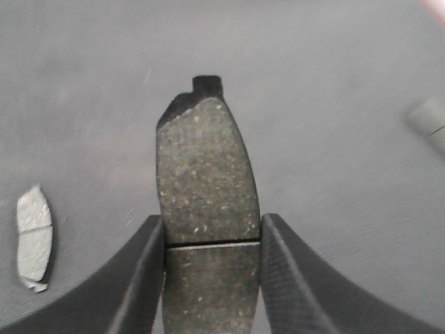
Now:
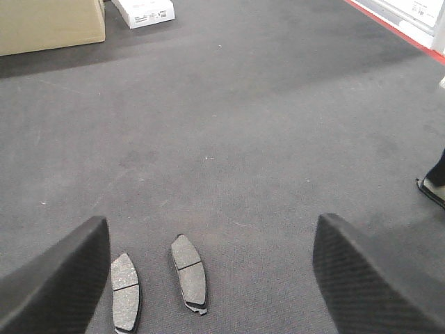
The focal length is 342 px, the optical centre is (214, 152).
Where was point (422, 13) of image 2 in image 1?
out of view
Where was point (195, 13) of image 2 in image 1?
out of view
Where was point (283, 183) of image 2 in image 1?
[236, 116]
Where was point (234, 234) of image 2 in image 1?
hidden
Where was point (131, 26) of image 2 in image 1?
out of view
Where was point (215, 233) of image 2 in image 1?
[151, 171]
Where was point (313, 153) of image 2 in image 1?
[275, 83]
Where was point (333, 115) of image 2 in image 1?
[304, 38]
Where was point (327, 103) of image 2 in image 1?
[300, 22]
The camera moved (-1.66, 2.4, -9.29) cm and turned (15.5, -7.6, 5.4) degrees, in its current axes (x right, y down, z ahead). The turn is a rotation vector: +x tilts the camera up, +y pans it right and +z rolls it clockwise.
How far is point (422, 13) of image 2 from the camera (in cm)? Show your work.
In image 1: out of view, so can't triangulate
Estimated depth ≈ 88.0 cm
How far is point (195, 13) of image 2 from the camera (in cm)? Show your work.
In image 1: out of view, so can't triangulate
Estimated depth ≈ 108.1 cm
